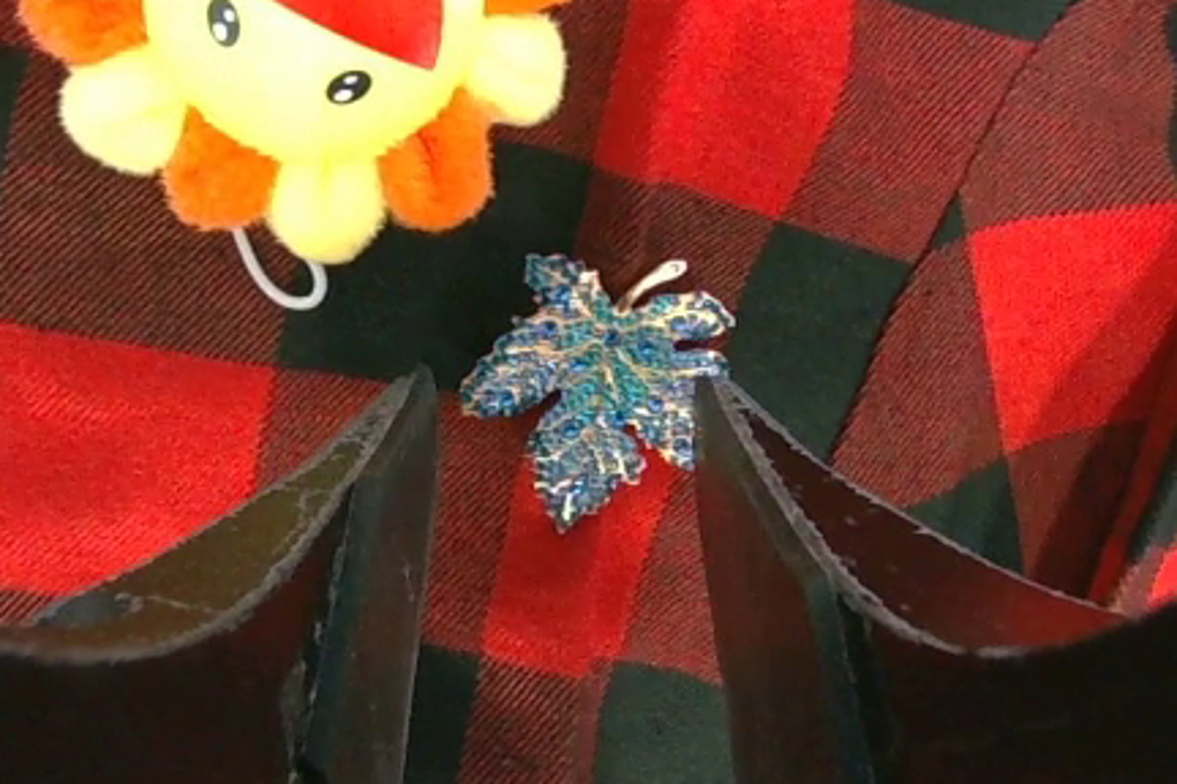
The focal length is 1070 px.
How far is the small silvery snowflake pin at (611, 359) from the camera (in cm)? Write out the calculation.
Physical span ~ 3.8 cm
Edge pixels: (540, 496), (660, 267)
Apparent span = sqrt((660 - 540)**2 + (496 - 267)**2) = 259 px
Distance from the camera = focal length * physical span / apparent span = 1070 * 3.8 / 259 = 15.7 cm
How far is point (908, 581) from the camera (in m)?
0.079
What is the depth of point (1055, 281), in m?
0.170
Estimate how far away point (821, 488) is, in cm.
10.2
